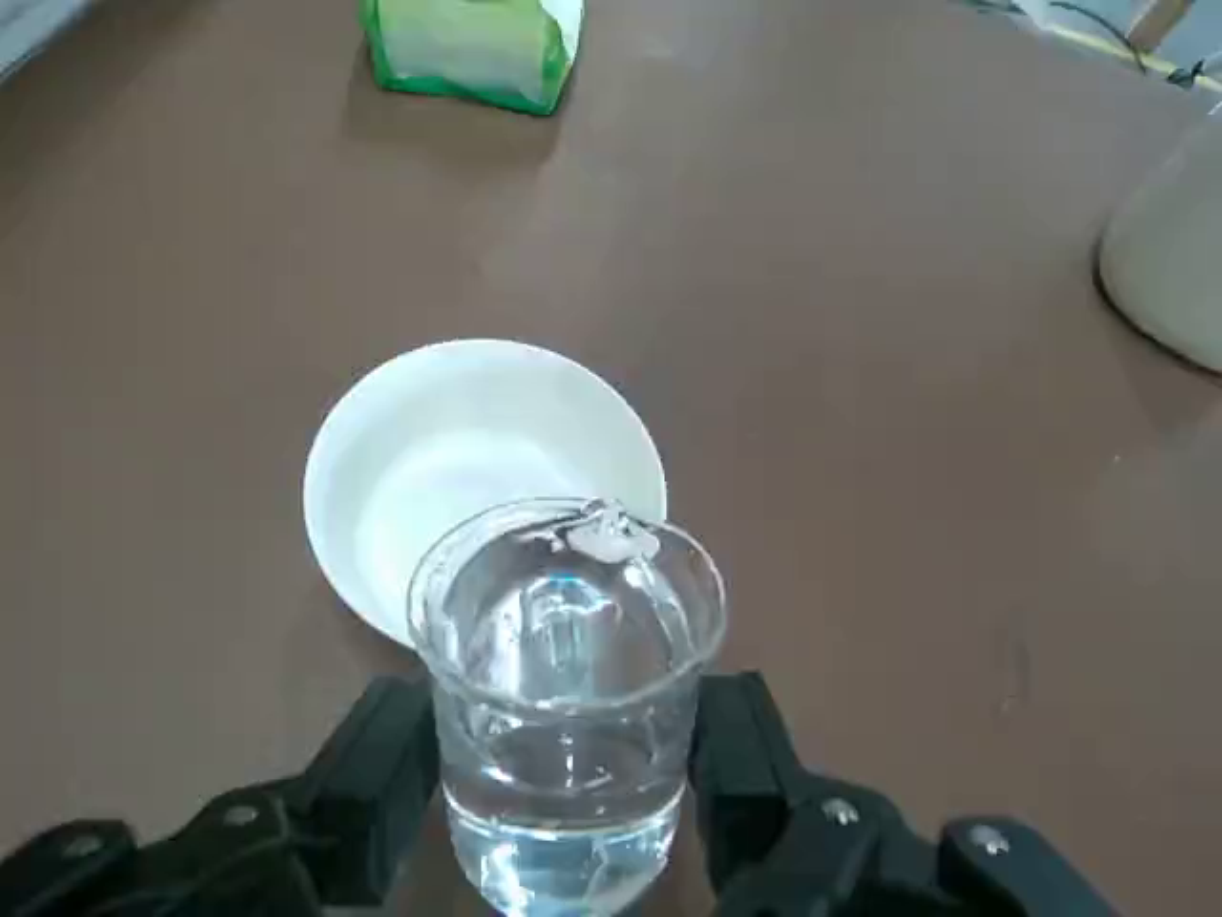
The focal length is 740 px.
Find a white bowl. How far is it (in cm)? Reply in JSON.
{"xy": [461, 428], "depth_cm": 29.1}
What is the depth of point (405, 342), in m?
0.320
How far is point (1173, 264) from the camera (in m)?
0.401
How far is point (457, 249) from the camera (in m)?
0.352
